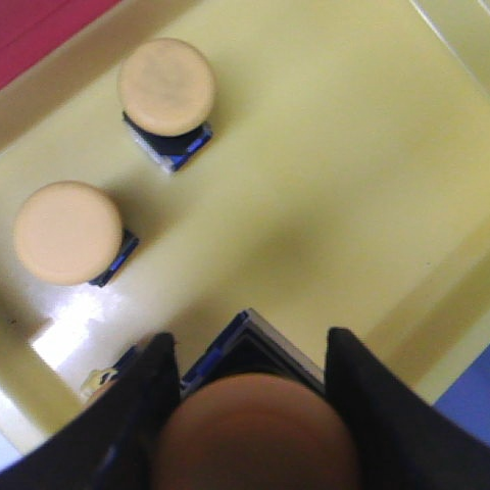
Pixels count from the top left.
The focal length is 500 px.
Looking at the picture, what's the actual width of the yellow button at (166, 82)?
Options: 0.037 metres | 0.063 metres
0.037 metres
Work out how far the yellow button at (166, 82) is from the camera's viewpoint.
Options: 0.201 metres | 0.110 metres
0.201 metres
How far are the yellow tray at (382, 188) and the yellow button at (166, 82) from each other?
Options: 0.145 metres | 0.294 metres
0.145 metres
